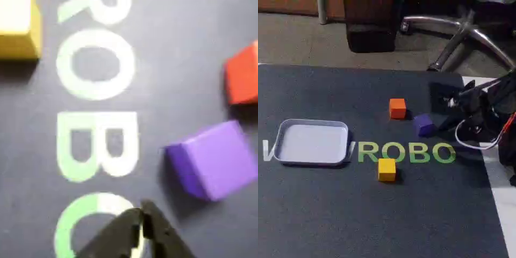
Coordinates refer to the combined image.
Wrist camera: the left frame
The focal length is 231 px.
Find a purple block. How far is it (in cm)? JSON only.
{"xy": [216, 158], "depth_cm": 9.6}
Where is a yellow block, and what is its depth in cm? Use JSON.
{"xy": [0, 16], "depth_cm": 8.6}
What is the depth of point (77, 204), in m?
0.105
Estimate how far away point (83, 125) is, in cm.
11.1
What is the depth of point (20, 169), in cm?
10.3
